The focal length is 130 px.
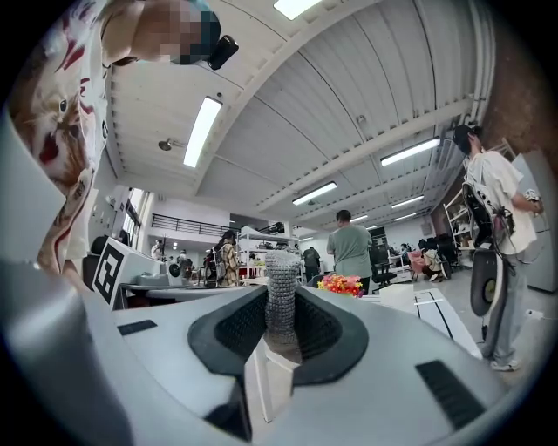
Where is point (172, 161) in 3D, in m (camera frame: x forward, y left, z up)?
(2.048, 2.179, 1.210)

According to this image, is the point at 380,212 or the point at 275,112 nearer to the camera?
the point at 275,112

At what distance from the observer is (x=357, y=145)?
2.08 m

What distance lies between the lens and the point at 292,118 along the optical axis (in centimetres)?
162.7

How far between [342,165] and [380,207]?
401.3 centimetres

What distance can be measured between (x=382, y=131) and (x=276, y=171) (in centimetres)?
220.8

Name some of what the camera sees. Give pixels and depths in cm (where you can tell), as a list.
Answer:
- grey knitted cloth [281, 274]
- flowers [340, 285]: 40.7 cm

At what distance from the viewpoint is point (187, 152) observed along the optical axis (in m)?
1.53

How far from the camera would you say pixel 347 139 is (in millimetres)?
1969

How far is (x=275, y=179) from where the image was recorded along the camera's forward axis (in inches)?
119.14

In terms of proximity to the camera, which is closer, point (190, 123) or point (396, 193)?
point (190, 123)

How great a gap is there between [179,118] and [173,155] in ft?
2.86

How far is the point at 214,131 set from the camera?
1664 mm

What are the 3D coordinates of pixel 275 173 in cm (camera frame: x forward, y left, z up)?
(284.6, 11.9, 108.3)

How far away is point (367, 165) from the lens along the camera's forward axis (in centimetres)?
258.9

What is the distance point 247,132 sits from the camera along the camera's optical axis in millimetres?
1802

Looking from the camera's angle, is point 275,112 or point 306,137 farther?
point 306,137

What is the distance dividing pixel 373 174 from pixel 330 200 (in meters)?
1.65
